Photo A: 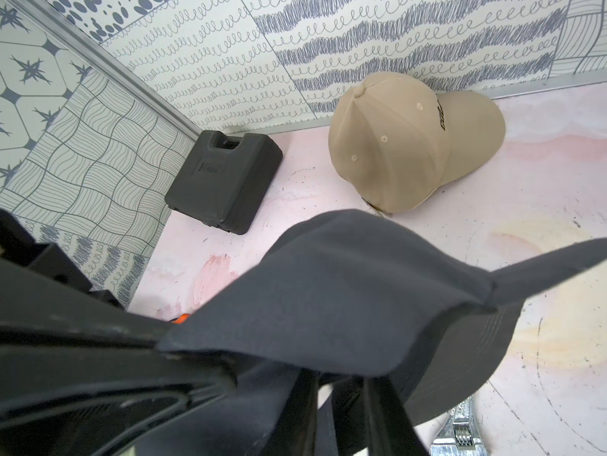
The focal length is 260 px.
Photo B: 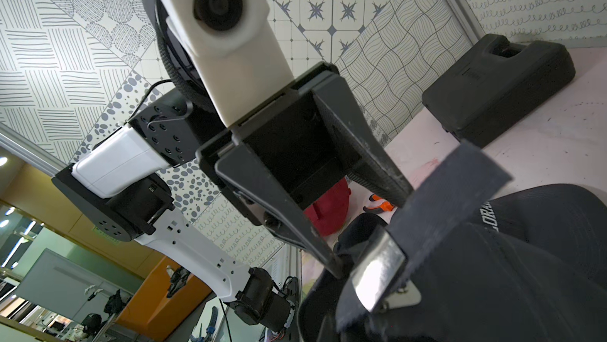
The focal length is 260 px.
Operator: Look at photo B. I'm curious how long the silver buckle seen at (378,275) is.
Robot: Maybe 2.1 centimeters.
